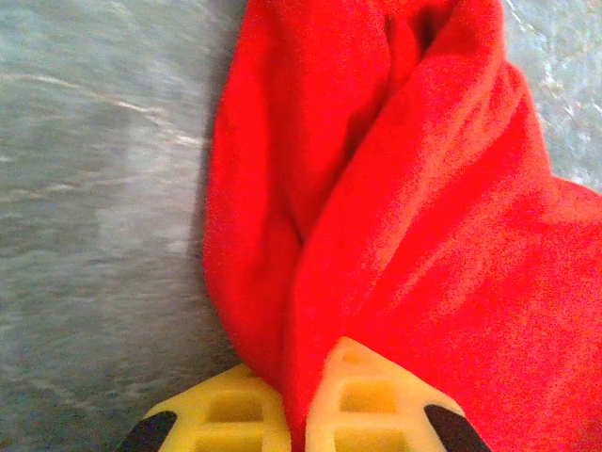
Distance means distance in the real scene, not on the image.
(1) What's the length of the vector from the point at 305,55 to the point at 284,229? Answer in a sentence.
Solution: The straight-line distance between the point at 305,55 and the point at 284,229 is 0.035m.
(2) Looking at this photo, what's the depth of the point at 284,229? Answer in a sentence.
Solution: The estimated depth of the point at 284,229 from the camera is 0.073m.
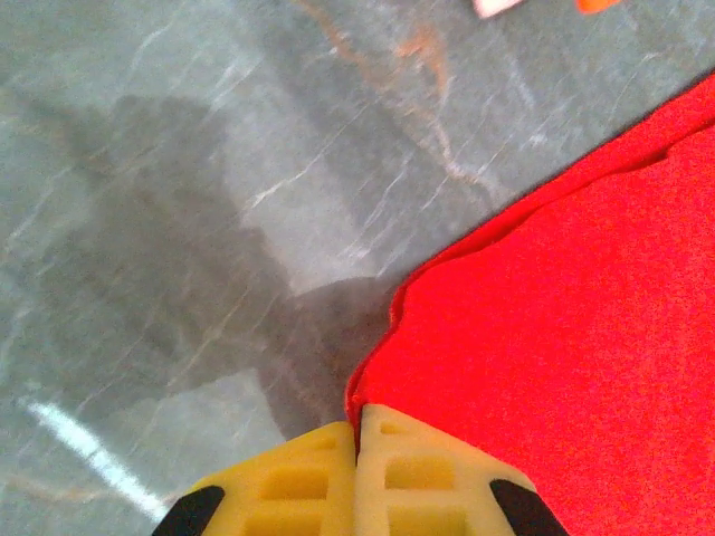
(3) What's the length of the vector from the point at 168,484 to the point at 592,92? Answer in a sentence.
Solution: The straight-line distance between the point at 168,484 and the point at 592,92 is 0.170m.
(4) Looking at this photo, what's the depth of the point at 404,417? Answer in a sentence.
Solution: The estimated depth of the point at 404,417 from the camera is 0.087m.
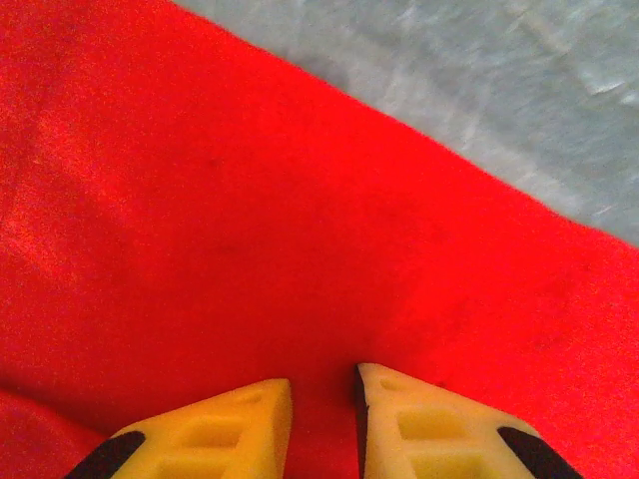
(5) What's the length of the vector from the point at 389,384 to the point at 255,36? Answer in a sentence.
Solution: The straight-line distance between the point at 389,384 and the point at 255,36 is 0.074m.
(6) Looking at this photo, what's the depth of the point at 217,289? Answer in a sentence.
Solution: The estimated depth of the point at 217,289 from the camera is 0.086m.
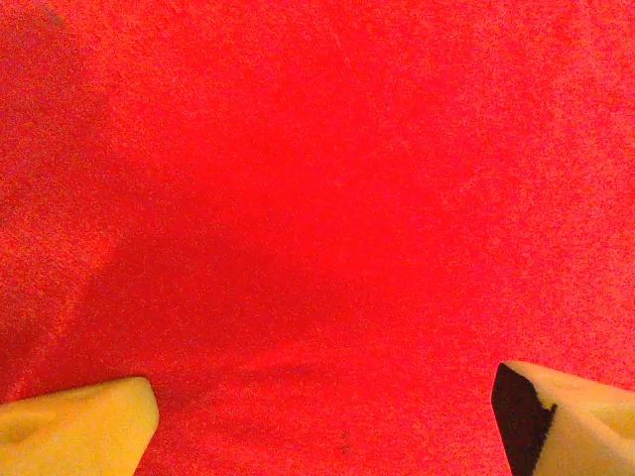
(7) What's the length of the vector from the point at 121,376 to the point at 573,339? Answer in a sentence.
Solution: The straight-line distance between the point at 121,376 and the point at 573,339 is 0.152m.
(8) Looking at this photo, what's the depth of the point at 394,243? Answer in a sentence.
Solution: The estimated depth of the point at 394,243 from the camera is 0.108m.
